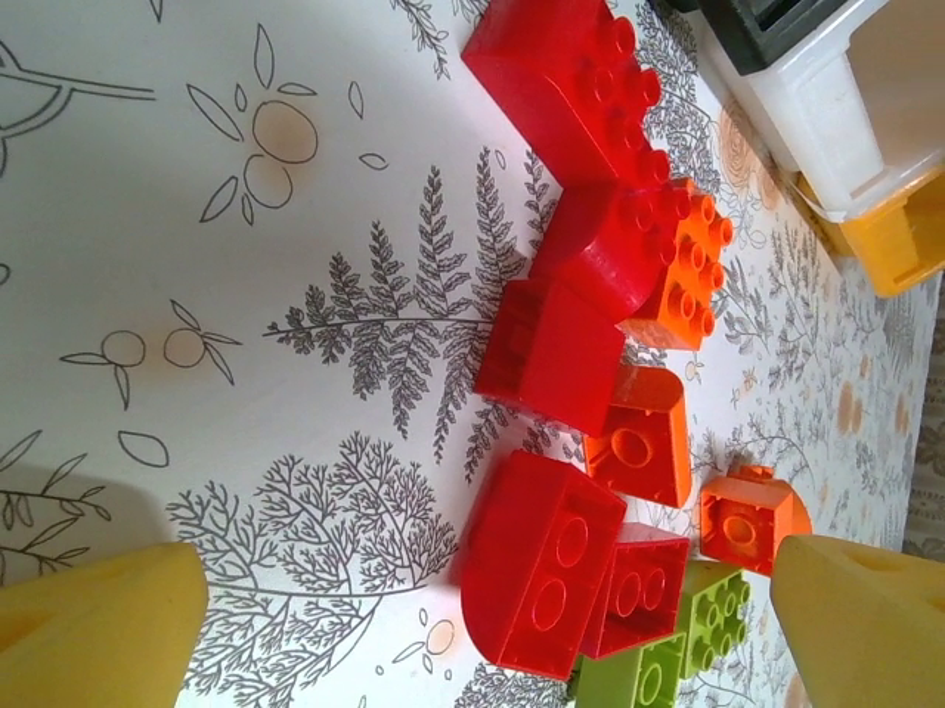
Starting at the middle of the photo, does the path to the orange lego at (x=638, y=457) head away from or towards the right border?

towards

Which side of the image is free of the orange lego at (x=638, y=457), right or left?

left

